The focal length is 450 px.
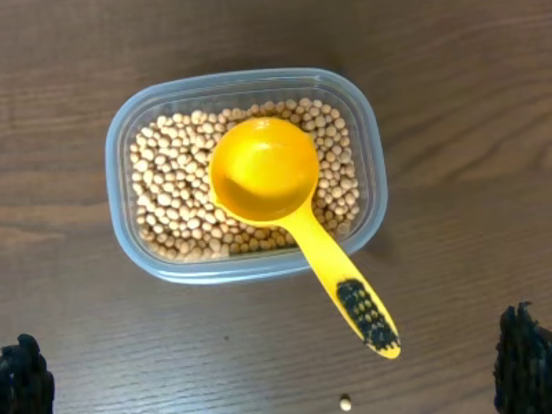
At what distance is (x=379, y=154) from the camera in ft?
0.872

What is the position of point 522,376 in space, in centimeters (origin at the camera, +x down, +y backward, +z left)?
(3.0, -8.0, -4.4)

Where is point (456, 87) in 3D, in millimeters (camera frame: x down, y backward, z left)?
(-94, -355, -141)

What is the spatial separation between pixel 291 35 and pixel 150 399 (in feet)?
0.946

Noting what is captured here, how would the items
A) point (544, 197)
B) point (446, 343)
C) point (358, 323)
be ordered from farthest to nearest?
point (544, 197)
point (446, 343)
point (358, 323)

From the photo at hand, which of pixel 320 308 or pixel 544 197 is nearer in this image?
pixel 320 308

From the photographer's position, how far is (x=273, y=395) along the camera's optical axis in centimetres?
31.5

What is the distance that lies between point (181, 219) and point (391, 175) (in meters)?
0.164

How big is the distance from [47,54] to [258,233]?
21.1 cm

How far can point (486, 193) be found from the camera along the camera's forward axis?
1.139 ft

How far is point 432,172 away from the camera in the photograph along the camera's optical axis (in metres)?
0.345

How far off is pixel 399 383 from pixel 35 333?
0.261m

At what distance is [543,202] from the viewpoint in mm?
351

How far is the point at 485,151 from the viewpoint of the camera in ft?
1.152

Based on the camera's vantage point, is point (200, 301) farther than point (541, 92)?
No

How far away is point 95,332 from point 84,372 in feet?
0.092

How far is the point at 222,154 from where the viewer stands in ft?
0.878

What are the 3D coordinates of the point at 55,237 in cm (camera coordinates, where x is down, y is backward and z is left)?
(2.2, -31.2, 15.8)

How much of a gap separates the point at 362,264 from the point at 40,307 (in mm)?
232

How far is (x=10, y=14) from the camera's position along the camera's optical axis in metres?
0.327

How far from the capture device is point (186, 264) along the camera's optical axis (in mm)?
250

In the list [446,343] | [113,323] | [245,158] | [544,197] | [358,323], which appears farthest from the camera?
[544,197]

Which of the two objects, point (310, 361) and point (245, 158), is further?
point (310, 361)
